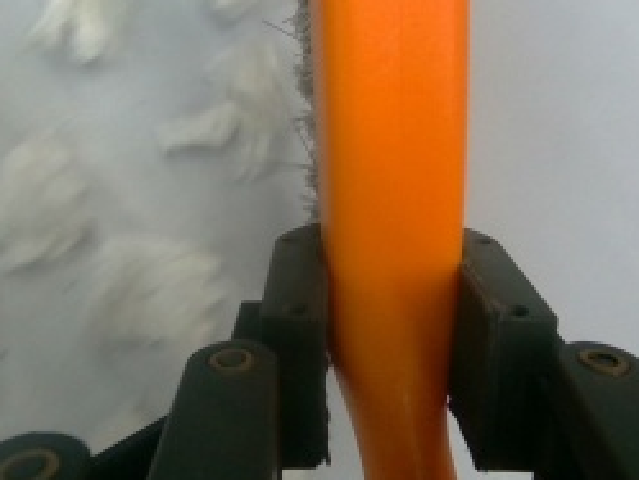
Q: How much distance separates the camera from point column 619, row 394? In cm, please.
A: Estimated at 6.4 cm.
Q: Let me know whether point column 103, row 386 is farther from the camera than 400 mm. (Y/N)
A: N
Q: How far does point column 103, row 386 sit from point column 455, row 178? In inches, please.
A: 5.8 in or so.
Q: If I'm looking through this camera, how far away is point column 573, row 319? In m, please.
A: 0.199 m from the camera.
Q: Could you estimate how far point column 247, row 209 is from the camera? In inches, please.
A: The depth is 7.6 in.
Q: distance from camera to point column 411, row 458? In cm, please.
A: 9.3 cm, roughly.
